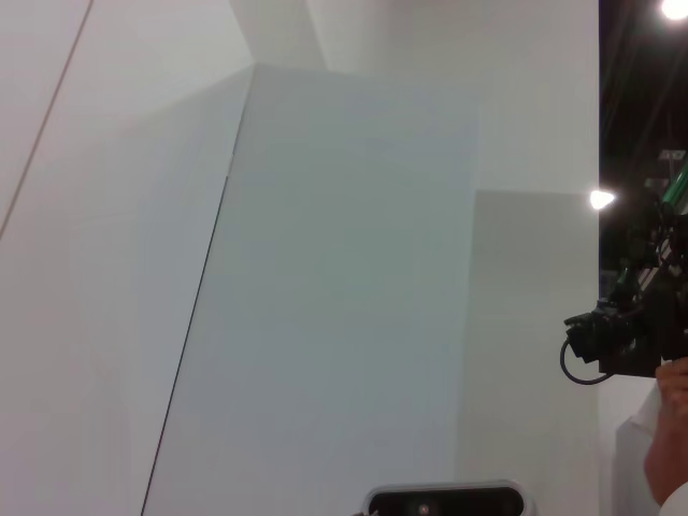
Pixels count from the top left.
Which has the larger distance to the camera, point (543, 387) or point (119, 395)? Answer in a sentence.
Point (543, 387) sits farther back.
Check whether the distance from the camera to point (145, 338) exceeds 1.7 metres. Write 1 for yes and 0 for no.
0
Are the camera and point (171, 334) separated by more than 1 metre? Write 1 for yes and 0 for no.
0
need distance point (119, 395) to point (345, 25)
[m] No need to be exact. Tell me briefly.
Best guess: 1.28 metres.
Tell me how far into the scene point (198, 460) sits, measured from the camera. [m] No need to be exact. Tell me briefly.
Around 0.80 metres.
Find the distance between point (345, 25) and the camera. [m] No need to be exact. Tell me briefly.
1.72 metres from the camera.
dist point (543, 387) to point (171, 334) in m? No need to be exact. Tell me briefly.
Straight line: 1.15 metres.
